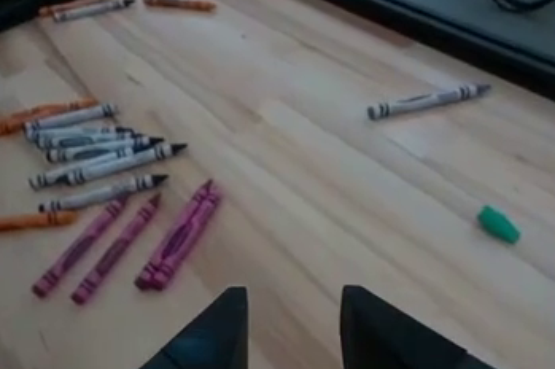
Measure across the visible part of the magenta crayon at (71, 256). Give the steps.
Real size ≈ 8.9 cm
Edge pixels: (36, 294), (127, 196)
Size in the image = √((127 − 36)² + (294 − 196)²) = 134 px
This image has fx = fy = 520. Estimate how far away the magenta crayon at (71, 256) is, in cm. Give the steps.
Distance = focal length × real size ÷ size in the image = 520 × 8.9 ÷ 134 = 34.5 cm
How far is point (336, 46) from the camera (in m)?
0.452
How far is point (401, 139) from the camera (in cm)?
36.0
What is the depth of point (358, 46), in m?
0.447
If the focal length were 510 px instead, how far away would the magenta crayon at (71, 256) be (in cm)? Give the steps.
Distance = focal length × real size ÷ size in the image = 510 × 8.9 ÷ 134 = 33.9 cm
